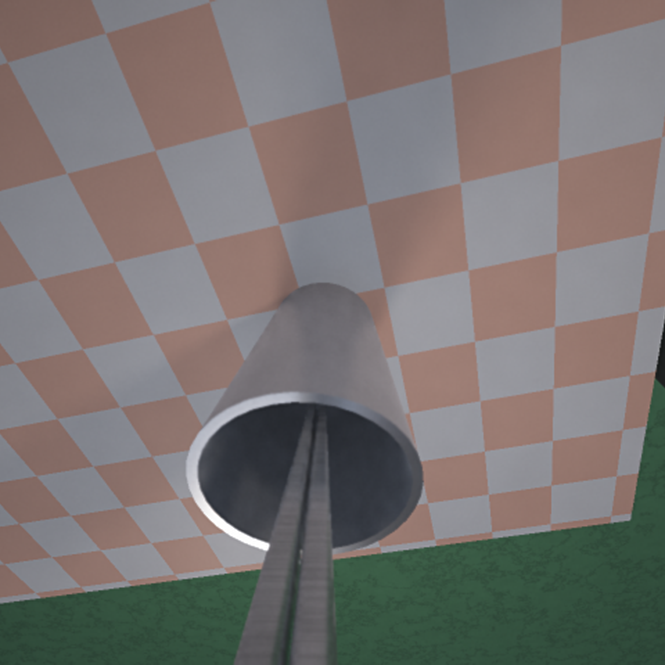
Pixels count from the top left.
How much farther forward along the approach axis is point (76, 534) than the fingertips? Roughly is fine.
0.07 metres.
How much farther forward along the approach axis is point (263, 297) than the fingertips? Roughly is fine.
0.07 metres.
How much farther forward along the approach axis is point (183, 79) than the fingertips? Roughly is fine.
0.07 metres.
